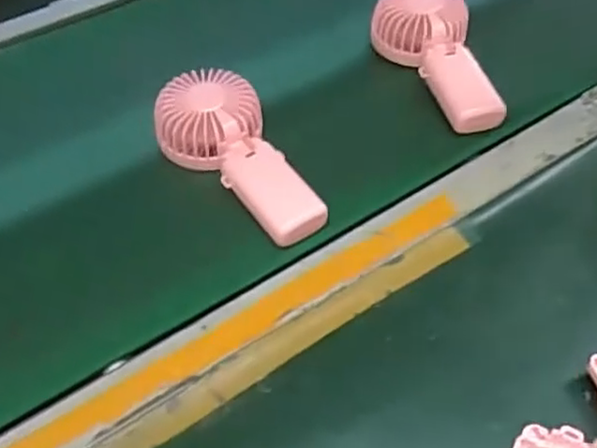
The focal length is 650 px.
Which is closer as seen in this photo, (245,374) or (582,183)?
(245,374)

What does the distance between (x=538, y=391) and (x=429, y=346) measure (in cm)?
6.8

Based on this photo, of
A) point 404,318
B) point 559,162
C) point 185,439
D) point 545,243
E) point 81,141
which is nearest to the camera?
point 185,439

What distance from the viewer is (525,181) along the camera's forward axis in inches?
19.85

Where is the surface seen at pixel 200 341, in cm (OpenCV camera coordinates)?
(-6.3, 7.6, 41.7)

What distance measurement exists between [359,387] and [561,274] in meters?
0.171

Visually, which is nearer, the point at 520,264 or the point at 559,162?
the point at 520,264

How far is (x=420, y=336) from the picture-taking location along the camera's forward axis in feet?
1.387

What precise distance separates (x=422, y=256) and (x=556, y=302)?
0.092 meters

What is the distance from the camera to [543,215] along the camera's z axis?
0.489 m

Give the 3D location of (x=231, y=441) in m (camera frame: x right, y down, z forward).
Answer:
(-0.039, 0.126, 0.375)

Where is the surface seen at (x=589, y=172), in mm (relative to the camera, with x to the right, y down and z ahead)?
(226, -40, 520)

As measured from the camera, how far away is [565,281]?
0.455 meters

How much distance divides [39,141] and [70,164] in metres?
0.037

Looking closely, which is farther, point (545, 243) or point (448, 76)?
point (448, 76)

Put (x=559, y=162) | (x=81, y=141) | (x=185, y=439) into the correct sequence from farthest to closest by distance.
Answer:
(x=81, y=141) → (x=559, y=162) → (x=185, y=439)

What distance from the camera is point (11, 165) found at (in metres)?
0.603

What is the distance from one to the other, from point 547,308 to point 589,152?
154mm

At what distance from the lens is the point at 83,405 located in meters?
0.390

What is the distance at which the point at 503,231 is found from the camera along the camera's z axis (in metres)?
0.475

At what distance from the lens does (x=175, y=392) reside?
0.393 m

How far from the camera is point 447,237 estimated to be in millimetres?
474

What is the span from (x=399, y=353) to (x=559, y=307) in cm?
11.7
